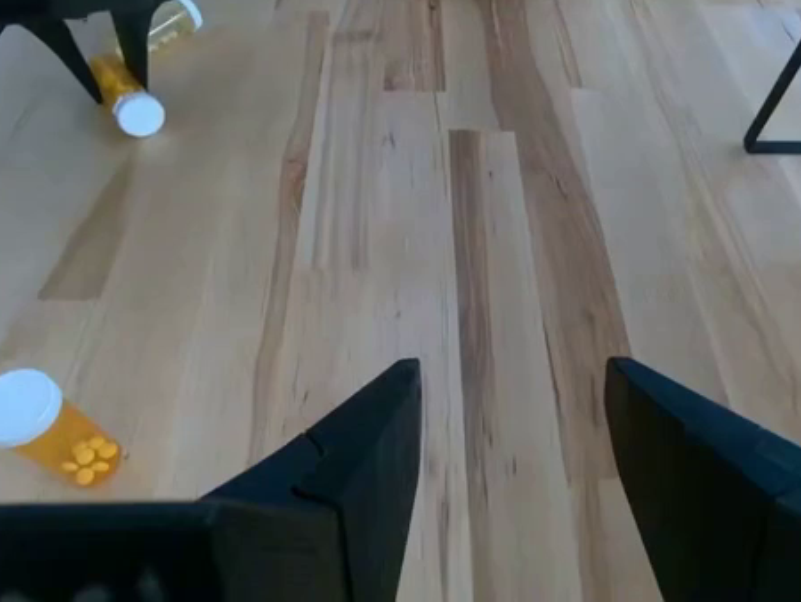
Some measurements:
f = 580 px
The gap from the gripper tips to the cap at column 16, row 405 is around 187mm.
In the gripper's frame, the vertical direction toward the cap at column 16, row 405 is down.
